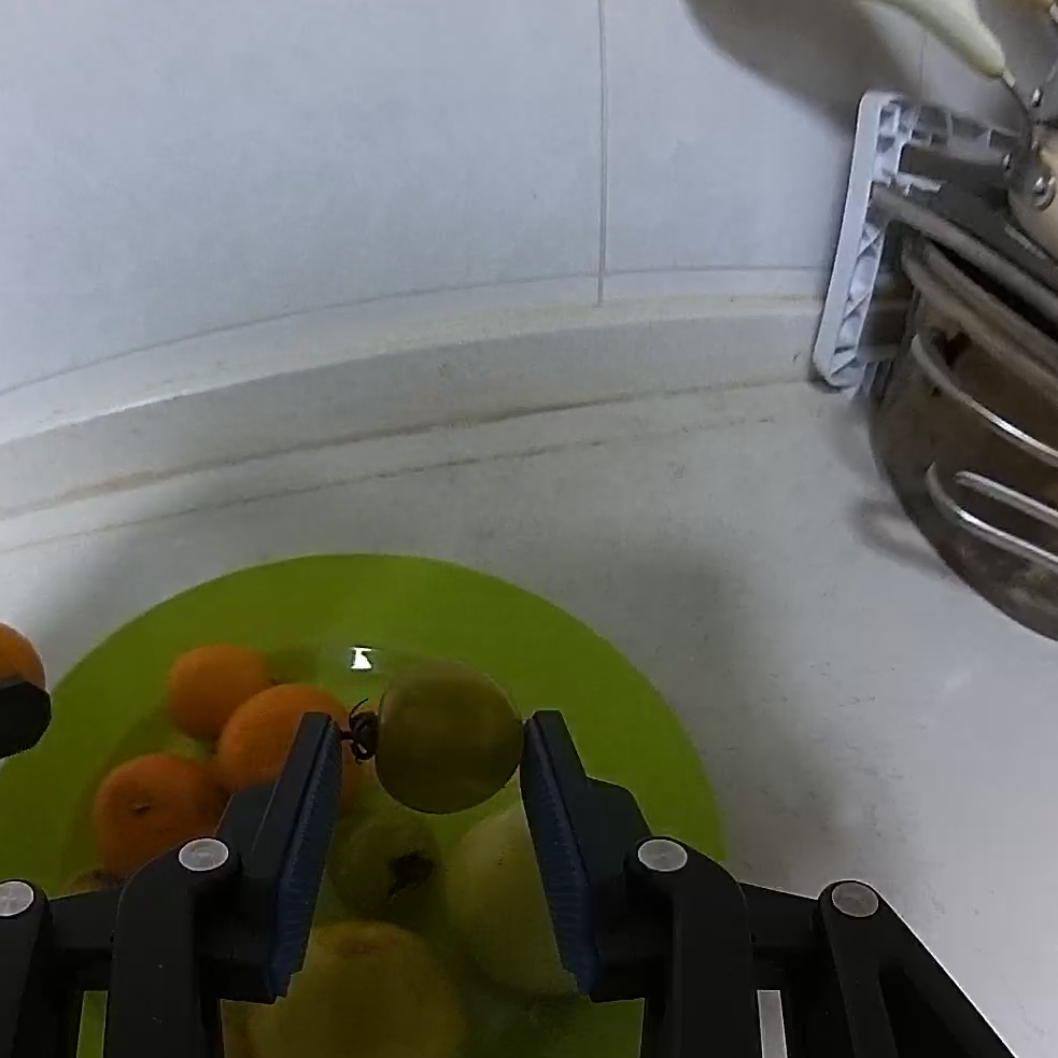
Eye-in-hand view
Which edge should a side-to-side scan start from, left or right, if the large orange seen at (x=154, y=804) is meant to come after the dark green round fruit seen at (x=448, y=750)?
right
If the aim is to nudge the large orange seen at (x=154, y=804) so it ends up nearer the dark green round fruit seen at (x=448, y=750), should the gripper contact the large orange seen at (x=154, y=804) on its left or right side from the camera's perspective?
left
